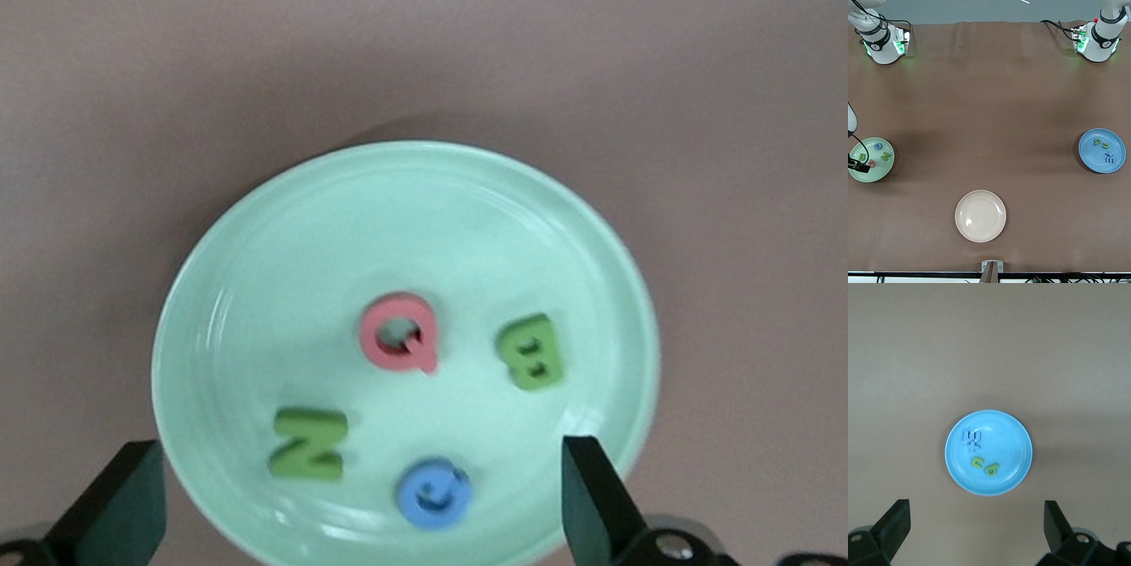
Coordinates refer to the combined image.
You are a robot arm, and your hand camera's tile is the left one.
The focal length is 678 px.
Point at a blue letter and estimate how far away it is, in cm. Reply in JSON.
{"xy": [432, 491], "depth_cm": 29.6}
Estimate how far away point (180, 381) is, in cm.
26.8
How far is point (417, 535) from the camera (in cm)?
30.1
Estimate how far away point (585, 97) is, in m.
0.265
